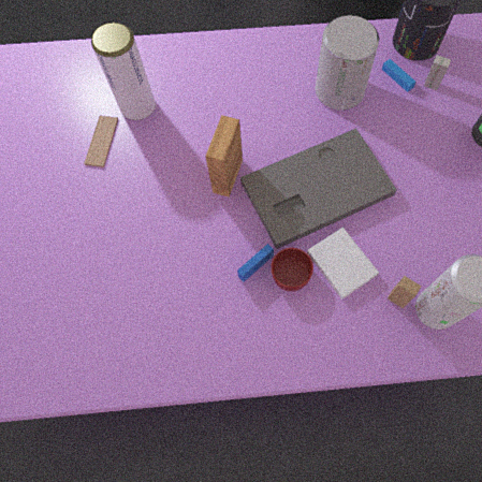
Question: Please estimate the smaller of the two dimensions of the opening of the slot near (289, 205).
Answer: Roughly 0.8 inches

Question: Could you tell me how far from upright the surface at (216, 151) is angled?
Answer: Roughly 89°

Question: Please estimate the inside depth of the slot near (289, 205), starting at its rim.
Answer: Roughly 0.3 inches

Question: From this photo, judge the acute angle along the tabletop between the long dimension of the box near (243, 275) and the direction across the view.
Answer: Roughly 42°

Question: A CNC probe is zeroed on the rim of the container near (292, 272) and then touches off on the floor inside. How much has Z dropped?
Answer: Roughly 1.0 inches

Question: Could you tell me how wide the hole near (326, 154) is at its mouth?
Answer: Roughly 0.9 inches

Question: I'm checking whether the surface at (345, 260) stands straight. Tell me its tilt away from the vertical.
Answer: Roughly 90°

